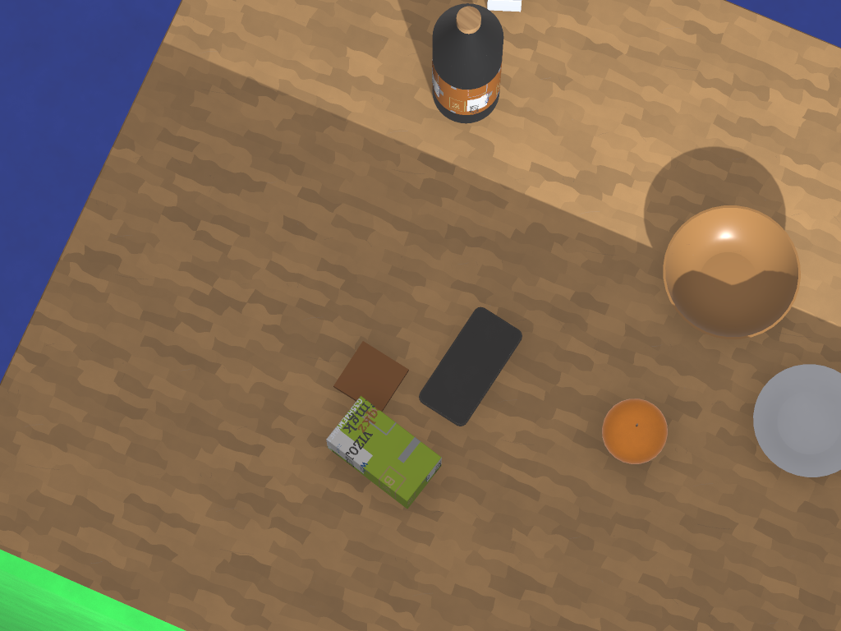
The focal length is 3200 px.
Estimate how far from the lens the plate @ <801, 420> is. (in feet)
About 13.4 feet
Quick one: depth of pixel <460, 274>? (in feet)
About 13.5 feet
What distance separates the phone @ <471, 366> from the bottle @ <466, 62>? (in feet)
About 1.3 feet
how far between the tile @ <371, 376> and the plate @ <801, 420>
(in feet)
About 1.8 feet
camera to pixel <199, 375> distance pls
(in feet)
About 13.4 feet
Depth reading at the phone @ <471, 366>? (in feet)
About 13.4 feet
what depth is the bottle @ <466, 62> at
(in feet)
About 12.9 feet
